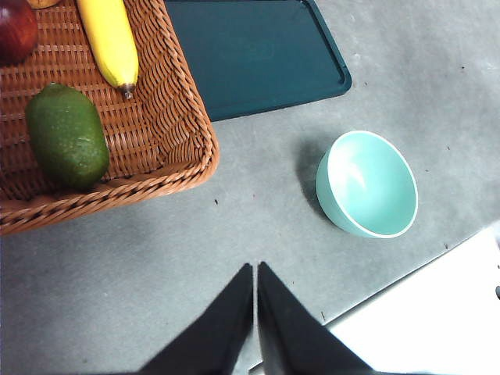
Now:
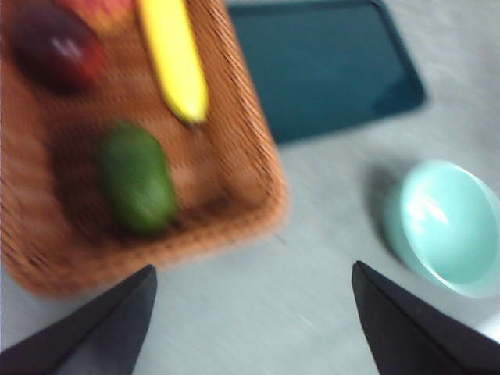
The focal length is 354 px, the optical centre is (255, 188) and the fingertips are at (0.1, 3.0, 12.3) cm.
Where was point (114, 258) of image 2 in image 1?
[45, 209]
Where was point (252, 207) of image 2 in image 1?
[184, 163]
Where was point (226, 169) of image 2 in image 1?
[159, 131]
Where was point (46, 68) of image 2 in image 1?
out of view
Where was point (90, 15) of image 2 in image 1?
out of view
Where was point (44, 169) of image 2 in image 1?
out of view
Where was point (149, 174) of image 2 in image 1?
[81, 129]
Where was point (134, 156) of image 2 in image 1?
[67, 112]
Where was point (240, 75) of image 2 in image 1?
[171, 44]
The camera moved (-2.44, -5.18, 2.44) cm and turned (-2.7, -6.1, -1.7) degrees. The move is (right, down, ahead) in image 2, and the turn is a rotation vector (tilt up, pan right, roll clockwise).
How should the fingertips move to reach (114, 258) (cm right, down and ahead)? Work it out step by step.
In image 1: (45, 209)
Lens distortion: small
Corrected for the turn = (45, 209) rotated by (2.7, 6.1, 1.7) degrees = (93, 186)
Parallax in y = 186 - 258 = -72 px
Pixels from centre = 186 - 188 = -2 px
Depth = (focal length * move down - pixels from centre * move ahead) / parallax = (354 * (-5.18) - (-2) * 2.44) / (-72) = (-1833.72 - (-4.88)) / (-72) = -1828.84 / (-72) = 25.4 cm
Right of the camera = (x - centre x) * depth / focal length = (114 - 255) * 25.4 / 354 = -10.1 cm
Down from the camera = (y - centre y) * depth / focal length = (258 - 188) * 25.4 / 354 = 5.0 cm
Offset = (right, down, depth) - fingertips = (-10.1, 5.0, 25.4) - (0.1, 3.0, 12.3) = (-10.2, 2.0, 13.1) cm
Is that point where the fingertips would close? no
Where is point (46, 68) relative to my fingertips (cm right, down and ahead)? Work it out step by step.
In image 1: out of view, so can't triangulate
Depth by eye ≈ 25.7 cm
Right of the camera = (x - centre x) * depth / focal length = (46 - 255) * 25.7 / 354 = -15.2 cm
Down from the camera = (y - centre y) * depth / focal length = (68 - 188) * 25.7 / 354 = -8.7 cm
Offset = (right, down, depth) - fingertips = (-15.2, -8.7, 25.7) - (0.1, 3.0, 12.3) = (-15.3, -11.7, 13.4) cm
Is that point where the fingertips would close? no
